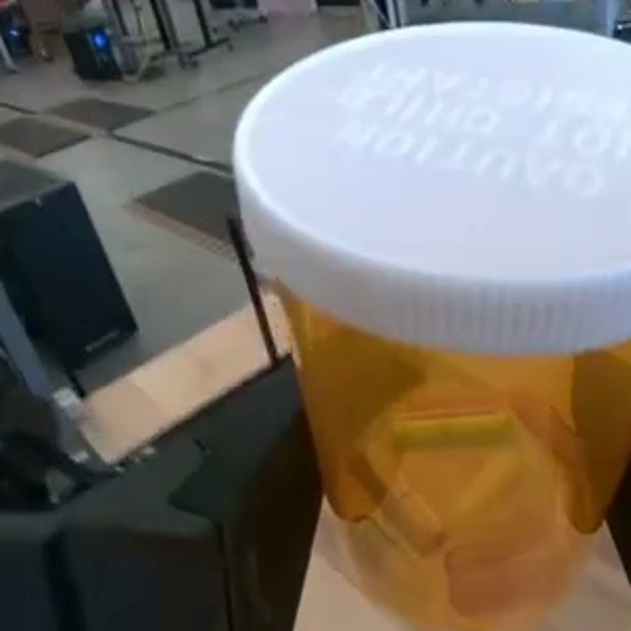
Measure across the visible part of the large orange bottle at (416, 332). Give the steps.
Actual size ≈ 6.8 cm
Edges: (330, 504), (568, 29)
Apparent size = √((568 - 330)² + (504 - 29)²) = 531 px
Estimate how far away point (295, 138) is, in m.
0.07
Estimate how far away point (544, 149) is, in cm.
6.9
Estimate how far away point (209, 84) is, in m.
4.73
